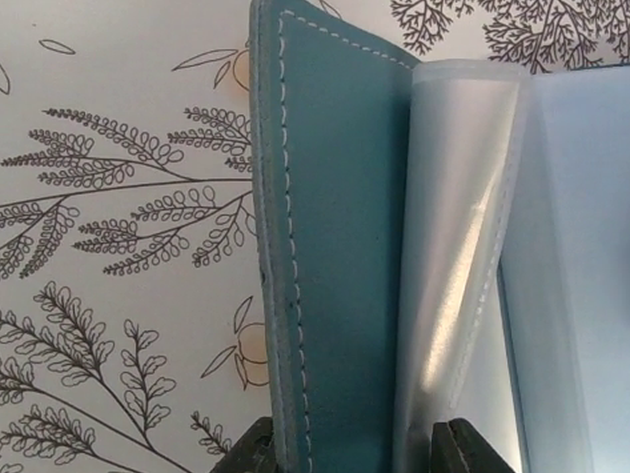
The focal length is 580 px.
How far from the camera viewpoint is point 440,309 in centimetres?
8.9

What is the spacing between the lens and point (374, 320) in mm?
86

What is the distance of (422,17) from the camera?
0.451ft

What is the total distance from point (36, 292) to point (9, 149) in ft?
0.10

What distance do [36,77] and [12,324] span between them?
0.05m

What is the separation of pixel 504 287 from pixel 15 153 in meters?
0.11

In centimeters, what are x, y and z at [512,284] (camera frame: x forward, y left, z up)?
(12.7, -4.4, -1.1)

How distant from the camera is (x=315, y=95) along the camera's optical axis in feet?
0.27

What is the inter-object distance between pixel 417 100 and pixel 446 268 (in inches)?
1.08

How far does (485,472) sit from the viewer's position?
70mm

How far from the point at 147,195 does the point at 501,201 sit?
7.4 cm

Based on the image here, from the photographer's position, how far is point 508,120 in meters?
0.09

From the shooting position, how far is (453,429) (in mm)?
83

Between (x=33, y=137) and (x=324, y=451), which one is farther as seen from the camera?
(x=33, y=137)

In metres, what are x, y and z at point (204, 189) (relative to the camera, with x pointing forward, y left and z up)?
(0.127, 0.024, 0.010)

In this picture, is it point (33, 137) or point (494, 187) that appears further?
point (33, 137)

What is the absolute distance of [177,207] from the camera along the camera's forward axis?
126mm

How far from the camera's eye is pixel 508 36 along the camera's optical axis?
0.14 m

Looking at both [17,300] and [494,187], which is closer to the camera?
[494,187]

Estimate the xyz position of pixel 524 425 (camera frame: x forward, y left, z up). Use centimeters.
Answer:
(12.6, -4.7, -4.3)

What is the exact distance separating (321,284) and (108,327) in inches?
2.47
